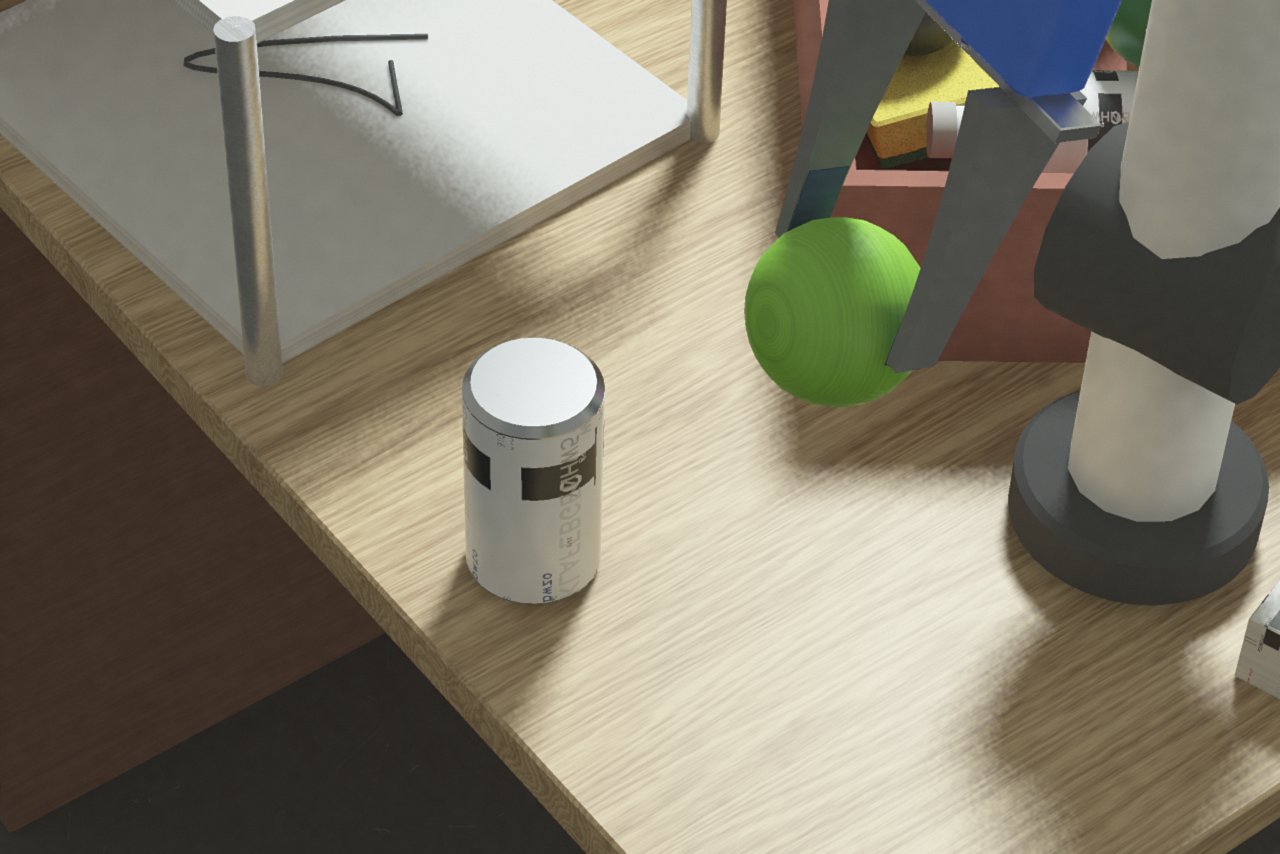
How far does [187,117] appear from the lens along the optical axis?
1.699 metres

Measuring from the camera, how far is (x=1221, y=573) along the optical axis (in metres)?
1.476

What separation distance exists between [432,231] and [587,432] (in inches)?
10.84

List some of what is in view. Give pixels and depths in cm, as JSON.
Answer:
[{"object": "can", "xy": [533, 469], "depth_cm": 140.0}]

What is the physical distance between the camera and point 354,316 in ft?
5.259

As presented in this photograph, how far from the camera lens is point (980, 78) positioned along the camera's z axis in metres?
1.677

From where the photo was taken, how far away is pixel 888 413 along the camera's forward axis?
5.150 feet

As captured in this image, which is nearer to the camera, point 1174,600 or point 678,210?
point 1174,600

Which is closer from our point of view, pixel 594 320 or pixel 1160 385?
pixel 1160 385

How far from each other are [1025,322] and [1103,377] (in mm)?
154

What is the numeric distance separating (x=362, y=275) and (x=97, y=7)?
28.0 centimetres

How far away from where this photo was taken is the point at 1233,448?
1.509m

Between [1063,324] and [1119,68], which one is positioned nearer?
[1063,324]

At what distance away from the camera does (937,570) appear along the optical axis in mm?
1494

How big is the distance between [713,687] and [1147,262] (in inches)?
11.22

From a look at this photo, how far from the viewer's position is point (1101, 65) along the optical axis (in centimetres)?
177.0

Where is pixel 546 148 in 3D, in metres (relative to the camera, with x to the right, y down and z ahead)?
(-0.052, -0.154, 1.688)

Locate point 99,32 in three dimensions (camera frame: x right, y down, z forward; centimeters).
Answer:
(-31.0, -22.6, 175.0)
